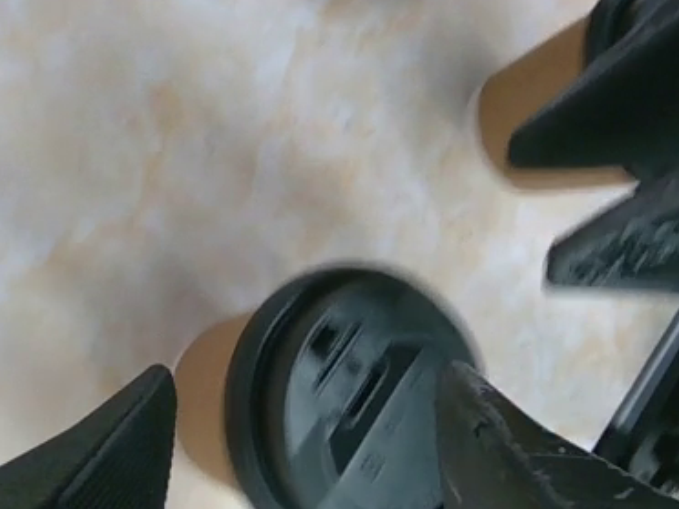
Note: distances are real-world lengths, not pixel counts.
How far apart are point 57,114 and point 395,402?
0.537ft

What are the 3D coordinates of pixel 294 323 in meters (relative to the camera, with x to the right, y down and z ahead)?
(-0.013, 0.020, 0.223)

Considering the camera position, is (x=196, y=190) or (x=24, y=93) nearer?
(x=24, y=93)

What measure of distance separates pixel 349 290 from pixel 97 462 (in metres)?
0.14

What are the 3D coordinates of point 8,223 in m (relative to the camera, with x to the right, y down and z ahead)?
(-0.117, -0.011, 0.273)

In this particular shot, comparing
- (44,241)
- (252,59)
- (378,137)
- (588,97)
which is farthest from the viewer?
(378,137)

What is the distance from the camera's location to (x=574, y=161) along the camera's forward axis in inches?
8.79

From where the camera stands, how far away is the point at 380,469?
226 millimetres

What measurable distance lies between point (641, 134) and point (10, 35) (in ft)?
0.71

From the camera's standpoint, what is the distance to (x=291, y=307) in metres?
0.23

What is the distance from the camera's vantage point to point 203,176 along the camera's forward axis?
0.32 m

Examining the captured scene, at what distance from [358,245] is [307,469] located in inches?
6.26

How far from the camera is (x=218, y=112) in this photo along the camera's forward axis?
1.071 feet

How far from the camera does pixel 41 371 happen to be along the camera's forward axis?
0.895 feet

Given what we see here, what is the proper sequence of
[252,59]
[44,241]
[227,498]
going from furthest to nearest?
[252,59], [227,498], [44,241]

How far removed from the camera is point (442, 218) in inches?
15.33

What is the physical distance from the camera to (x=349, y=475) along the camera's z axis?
220 mm

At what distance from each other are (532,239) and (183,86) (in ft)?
0.67

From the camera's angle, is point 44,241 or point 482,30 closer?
point 44,241

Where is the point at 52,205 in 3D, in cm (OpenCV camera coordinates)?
(-10.5, -1.8, 28.3)

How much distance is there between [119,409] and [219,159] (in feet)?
0.72

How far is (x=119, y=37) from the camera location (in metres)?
0.31

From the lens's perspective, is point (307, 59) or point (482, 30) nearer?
point (307, 59)
